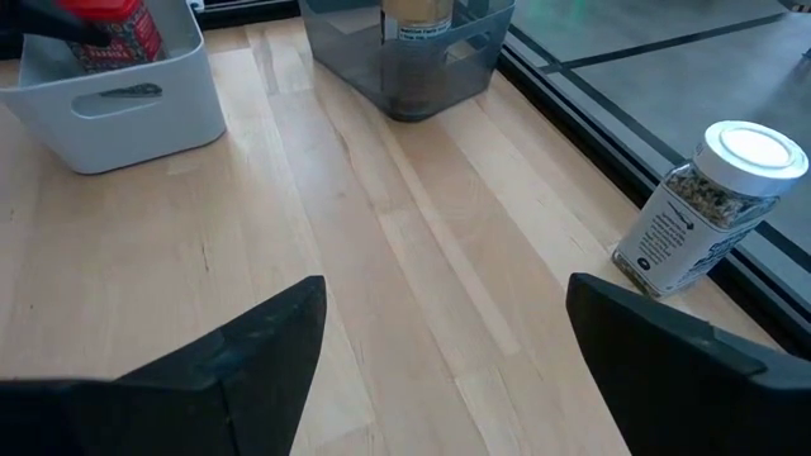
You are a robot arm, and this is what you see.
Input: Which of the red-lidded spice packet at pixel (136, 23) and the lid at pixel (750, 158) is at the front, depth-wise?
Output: the lid
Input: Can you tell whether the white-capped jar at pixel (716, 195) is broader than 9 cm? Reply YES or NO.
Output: NO
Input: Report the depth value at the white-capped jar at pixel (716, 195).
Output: 20.9 cm
